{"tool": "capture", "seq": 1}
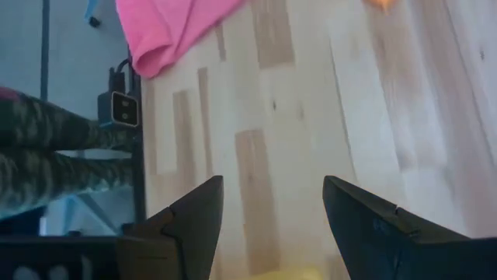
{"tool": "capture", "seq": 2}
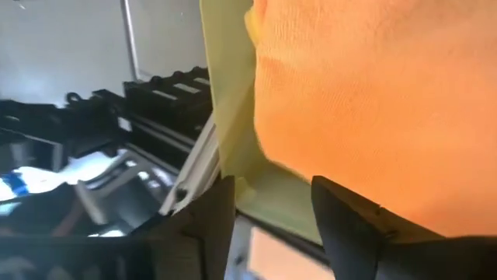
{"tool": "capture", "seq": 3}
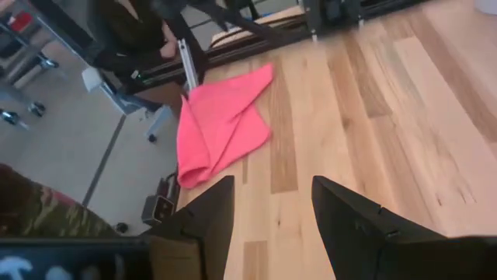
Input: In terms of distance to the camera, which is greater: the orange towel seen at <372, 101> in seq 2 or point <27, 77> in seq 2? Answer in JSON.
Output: {"answer": "point <27, 77> in seq 2"}
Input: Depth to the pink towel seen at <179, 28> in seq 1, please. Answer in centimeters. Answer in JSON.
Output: {"answer_cm": 36.1}
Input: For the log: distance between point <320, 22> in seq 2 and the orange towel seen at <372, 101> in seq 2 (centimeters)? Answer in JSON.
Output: {"answer_cm": 6.1}
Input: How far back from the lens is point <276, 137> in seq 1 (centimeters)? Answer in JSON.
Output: {"answer_cm": 30.4}
